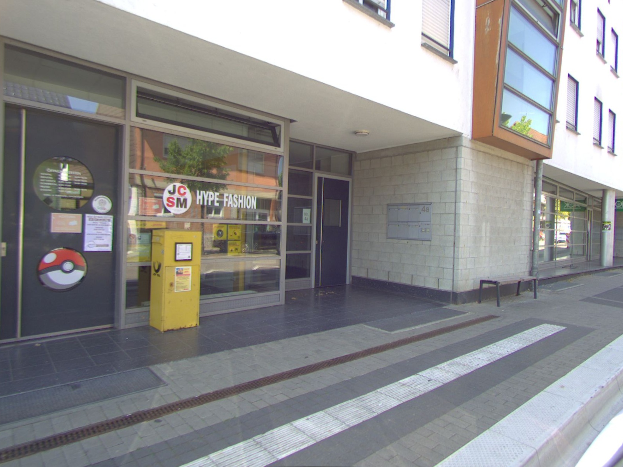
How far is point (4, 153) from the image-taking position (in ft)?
12.8

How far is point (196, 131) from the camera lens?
535cm

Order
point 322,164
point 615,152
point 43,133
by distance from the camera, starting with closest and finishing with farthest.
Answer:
1. point 43,133
2. point 322,164
3. point 615,152

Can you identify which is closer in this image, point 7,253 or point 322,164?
point 7,253

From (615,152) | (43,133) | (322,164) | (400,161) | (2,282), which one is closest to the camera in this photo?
(2,282)

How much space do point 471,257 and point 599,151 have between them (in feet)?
28.7

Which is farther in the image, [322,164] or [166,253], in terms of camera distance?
[322,164]

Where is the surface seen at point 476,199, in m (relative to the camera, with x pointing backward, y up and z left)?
(-7.34, 0.63, -3.14)

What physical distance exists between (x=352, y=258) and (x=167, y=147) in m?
4.67

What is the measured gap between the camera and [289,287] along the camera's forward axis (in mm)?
7904

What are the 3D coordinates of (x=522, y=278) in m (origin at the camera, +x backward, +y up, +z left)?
(-7.60, -0.86, -4.17)

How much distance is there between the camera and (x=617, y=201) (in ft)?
48.3

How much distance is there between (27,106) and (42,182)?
79 cm

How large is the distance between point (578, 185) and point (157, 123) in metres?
15.0

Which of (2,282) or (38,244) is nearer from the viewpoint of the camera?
(2,282)

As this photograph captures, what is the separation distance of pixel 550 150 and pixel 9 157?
9568 millimetres

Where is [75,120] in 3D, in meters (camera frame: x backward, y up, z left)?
(-4.42, 1.25, 2.69)

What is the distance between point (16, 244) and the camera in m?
4.11

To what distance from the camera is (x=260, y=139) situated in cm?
613

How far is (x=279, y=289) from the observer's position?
7.77 m

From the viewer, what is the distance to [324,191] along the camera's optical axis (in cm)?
850

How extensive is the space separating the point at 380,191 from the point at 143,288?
5298 mm

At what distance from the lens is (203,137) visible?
542 cm
